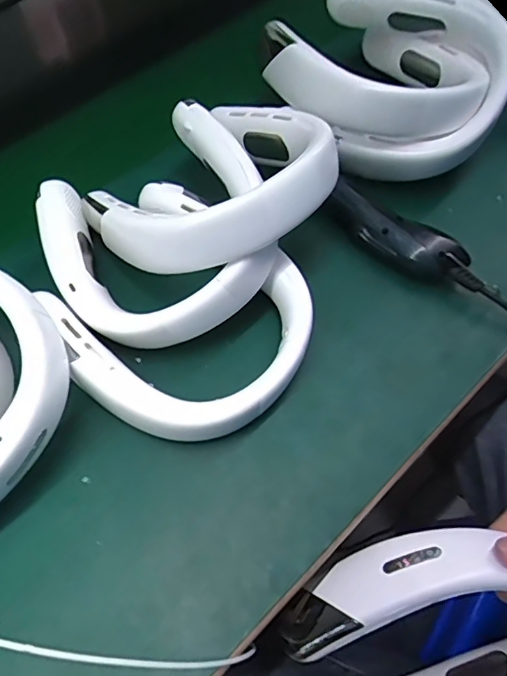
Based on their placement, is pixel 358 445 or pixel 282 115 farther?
pixel 282 115

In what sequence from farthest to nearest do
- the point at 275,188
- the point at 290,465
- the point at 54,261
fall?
1. the point at 54,261
2. the point at 290,465
3. the point at 275,188

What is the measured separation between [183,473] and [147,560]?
62 mm

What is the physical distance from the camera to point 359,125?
458 millimetres

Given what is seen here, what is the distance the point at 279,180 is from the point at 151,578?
0.931ft

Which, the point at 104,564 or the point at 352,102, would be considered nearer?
the point at 104,564

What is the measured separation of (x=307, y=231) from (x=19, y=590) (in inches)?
14.66

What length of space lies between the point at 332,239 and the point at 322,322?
0.087m

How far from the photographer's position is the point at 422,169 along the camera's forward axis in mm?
500

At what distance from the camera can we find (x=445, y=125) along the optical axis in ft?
1.612

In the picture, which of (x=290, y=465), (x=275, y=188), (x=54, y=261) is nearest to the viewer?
(x=275, y=188)

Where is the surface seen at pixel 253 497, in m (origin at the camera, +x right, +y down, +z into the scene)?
(0.000, 0.115, 0.372)

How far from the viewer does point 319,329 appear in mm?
445

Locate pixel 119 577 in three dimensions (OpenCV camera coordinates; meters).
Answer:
(-0.092, 0.164, 0.353)

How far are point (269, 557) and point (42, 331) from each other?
0.221 meters

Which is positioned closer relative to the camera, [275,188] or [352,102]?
[275,188]

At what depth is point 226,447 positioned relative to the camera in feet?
1.261

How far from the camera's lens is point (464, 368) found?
1.403 feet

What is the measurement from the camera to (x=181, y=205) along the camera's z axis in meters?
0.429

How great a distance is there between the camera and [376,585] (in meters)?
0.371

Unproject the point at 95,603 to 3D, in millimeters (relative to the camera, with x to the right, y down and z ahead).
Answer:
(-105, 178, 345)

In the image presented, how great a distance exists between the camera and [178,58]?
662 millimetres

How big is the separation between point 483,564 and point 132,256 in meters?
0.339
